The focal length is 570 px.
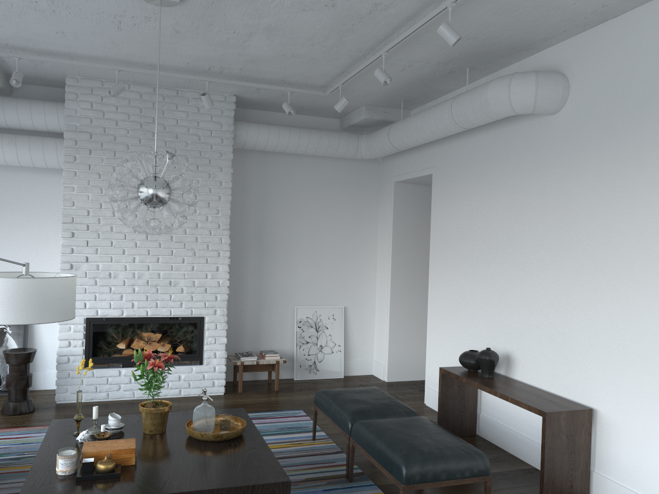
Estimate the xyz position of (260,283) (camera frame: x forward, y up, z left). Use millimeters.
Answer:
(6838, -436, 829)

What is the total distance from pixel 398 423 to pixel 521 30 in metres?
2.88

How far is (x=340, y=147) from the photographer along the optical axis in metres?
6.64

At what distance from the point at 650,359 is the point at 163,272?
4433 mm

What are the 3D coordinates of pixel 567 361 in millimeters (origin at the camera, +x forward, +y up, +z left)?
(4102, -826, -1709)

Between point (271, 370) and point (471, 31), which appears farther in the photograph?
point (271, 370)

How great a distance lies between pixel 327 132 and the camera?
6611 millimetres

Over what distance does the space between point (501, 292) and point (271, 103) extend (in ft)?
10.9

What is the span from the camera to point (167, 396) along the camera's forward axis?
5.94 m

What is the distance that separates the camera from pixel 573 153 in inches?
162

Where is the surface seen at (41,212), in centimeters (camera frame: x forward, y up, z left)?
(606, 37, 306)

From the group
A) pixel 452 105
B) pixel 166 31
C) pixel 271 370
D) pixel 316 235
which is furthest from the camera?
pixel 316 235

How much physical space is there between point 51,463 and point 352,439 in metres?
1.87

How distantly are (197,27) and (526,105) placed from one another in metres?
2.49

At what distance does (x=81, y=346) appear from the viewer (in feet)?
18.6

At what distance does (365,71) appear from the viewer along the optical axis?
513 cm

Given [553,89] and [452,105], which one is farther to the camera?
[452,105]

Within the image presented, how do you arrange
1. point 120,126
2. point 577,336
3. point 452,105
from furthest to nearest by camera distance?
point 120,126, point 452,105, point 577,336

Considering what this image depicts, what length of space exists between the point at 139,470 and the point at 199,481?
36cm

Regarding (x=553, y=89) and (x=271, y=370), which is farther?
(x=271, y=370)

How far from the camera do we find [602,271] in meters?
3.82

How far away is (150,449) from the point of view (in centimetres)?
337

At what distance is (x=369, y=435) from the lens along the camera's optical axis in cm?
369
